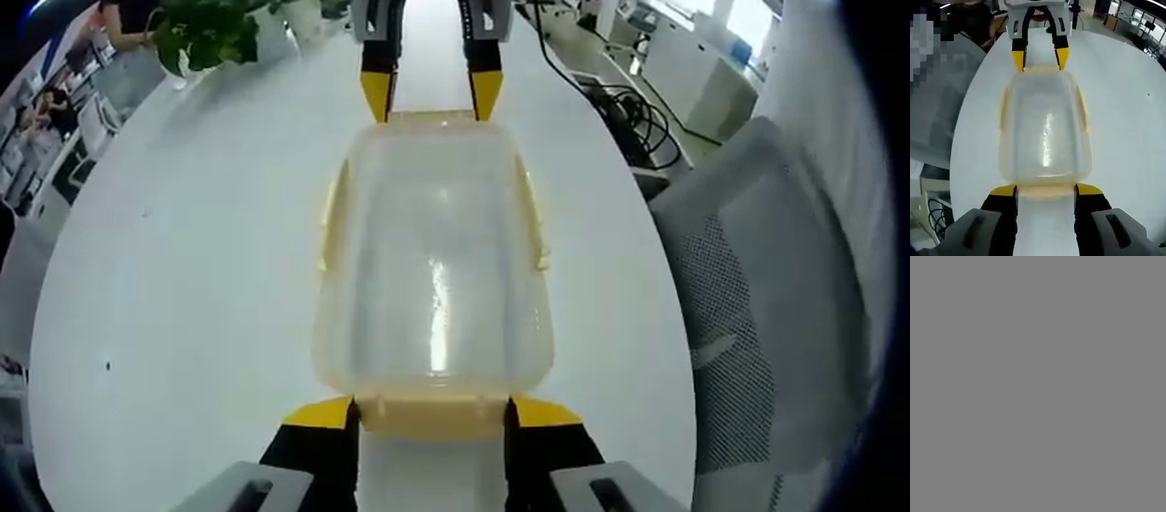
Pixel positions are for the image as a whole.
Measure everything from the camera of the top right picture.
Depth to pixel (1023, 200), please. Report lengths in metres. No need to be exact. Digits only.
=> 0.17
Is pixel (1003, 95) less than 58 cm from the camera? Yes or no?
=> yes
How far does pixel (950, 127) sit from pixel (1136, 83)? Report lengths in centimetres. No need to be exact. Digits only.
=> 59
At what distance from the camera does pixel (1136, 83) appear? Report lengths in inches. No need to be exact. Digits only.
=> 10
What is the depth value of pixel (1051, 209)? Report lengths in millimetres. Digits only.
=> 154
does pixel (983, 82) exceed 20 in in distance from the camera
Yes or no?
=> no
